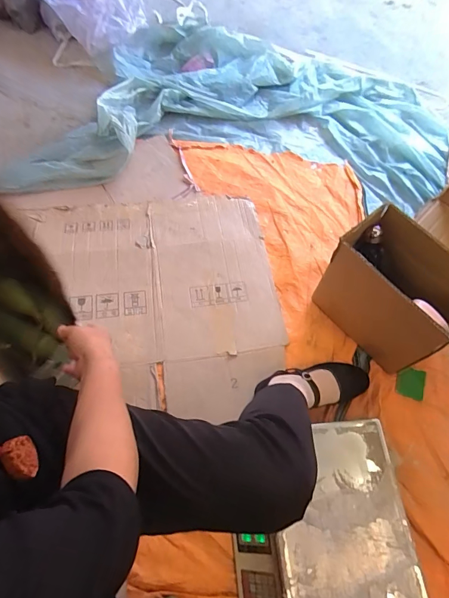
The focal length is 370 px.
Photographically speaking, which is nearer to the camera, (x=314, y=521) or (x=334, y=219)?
(x=314, y=521)

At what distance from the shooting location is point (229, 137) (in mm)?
1224

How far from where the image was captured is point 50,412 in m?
0.45

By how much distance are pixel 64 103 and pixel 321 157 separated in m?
0.91

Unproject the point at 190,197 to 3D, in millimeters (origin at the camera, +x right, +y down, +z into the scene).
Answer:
(-101, -298, 1081)

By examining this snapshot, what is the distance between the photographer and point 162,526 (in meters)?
0.45

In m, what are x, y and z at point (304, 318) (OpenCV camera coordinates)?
(0.198, 0.048, 0.925)

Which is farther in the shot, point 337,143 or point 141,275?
point 337,143

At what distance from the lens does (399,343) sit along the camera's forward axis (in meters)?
0.77

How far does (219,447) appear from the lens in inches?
16.23

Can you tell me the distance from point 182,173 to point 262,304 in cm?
49.6

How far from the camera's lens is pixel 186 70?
1308mm

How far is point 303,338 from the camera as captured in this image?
0.90 metres

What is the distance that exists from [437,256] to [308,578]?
632 millimetres

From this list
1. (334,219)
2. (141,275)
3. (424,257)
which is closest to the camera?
(424,257)

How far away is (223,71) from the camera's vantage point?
4.330ft

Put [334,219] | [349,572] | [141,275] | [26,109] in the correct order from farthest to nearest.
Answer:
[26,109], [334,219], [141,275], [349,572]

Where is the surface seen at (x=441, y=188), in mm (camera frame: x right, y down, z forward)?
(656, -337, 1135)

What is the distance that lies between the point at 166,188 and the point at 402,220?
655 millimetres

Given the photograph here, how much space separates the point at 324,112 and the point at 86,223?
889 millimetres

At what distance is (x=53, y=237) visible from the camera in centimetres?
99.4

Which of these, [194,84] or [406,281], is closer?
[406,281]

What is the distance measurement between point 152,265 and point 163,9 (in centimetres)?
131.8
